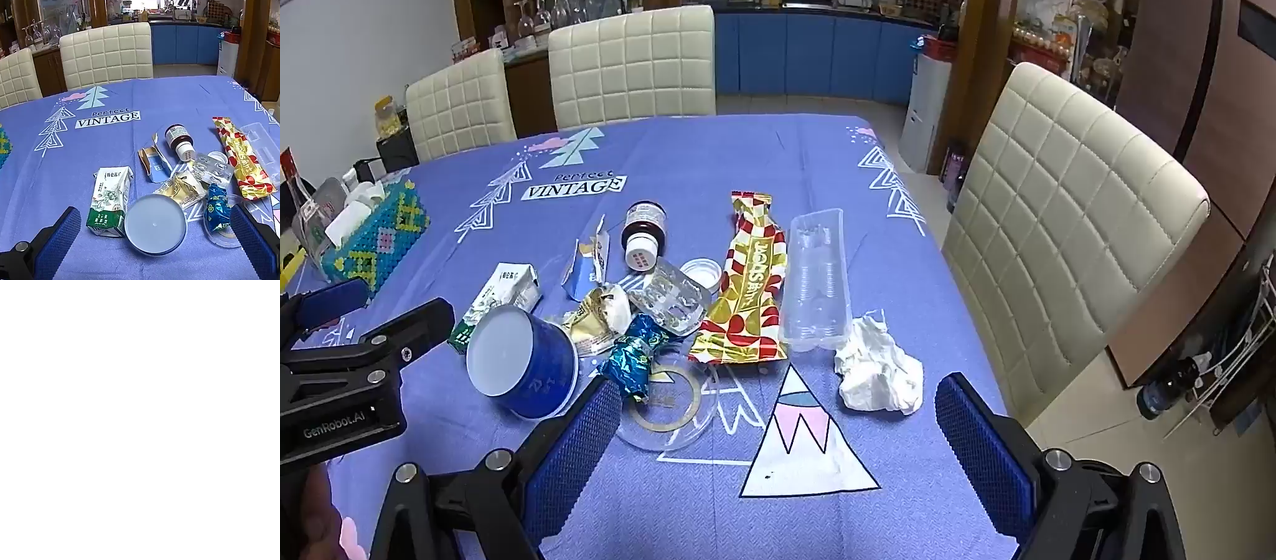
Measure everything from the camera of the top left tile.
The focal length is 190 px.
the red-gold wrapper seen at [241, 158] depth estimate - 0.32 m
depth to the green milk carton seen at [111, 200] - 0.25 m
more remote of pixel [214, 106] and the blue cup seen at [155, 228] - pixel [214, 106]
